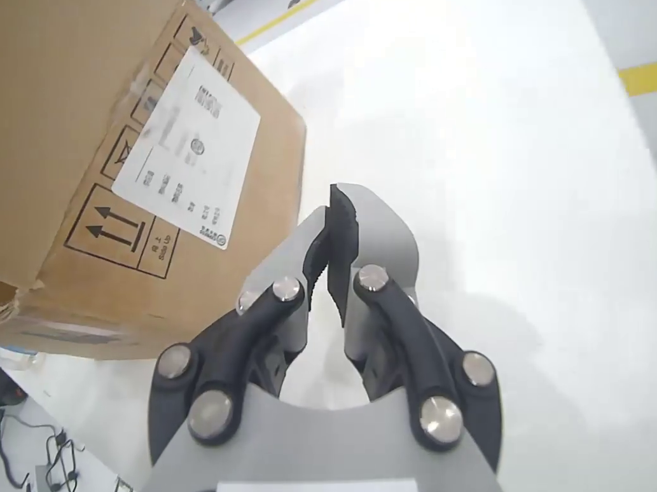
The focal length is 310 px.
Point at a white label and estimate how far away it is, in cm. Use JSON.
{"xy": [184, 170], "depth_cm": 18.2}
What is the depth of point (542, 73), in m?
0.201
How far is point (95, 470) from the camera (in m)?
1.195
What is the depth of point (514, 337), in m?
0.138
